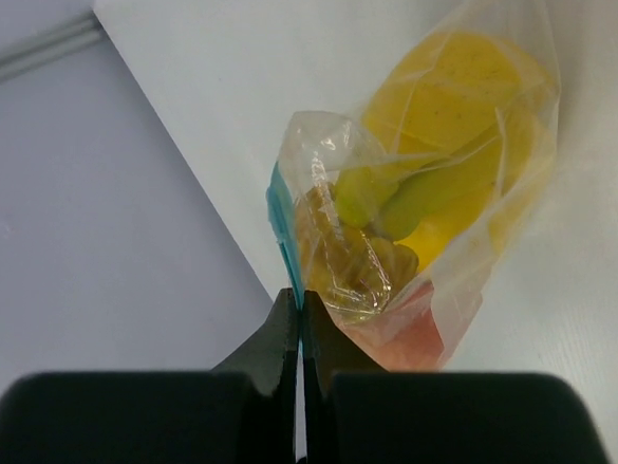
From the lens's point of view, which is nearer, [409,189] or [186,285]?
[409,189]

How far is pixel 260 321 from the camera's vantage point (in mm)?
834

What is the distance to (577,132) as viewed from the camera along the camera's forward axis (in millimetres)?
206

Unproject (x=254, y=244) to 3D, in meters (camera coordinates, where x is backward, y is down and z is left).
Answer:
(-0.675, 0.021, 0.090)

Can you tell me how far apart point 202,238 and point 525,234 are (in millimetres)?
601

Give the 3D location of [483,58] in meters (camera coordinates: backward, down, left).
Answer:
(-0.205, -0.085, -0.086)

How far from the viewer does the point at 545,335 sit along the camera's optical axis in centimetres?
30.1

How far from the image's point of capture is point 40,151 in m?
0.62

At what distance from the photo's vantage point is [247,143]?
1.572ft

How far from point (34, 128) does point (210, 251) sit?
0.34 m

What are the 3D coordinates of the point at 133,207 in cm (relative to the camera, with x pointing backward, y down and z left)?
(-69.6, -4.1, 29.7)

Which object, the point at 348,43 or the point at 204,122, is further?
the point at 204,122

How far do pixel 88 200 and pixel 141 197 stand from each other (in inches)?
3.21

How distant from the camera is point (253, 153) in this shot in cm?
48.6

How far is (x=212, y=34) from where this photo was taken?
402 millimetres

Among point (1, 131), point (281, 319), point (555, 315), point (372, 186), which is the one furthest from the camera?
point (1, 131)

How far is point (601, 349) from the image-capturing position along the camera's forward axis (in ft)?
0.89

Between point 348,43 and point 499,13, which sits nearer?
point 499,13

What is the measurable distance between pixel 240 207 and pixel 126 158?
0.23 meters

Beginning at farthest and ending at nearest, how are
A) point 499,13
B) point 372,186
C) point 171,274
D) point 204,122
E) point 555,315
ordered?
1. point 171,274
2. point 204,122
3. point 555,315
4. point 499,13
5. point 372,186

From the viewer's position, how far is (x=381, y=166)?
16.7 centimetres

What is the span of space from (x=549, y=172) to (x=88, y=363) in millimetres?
706
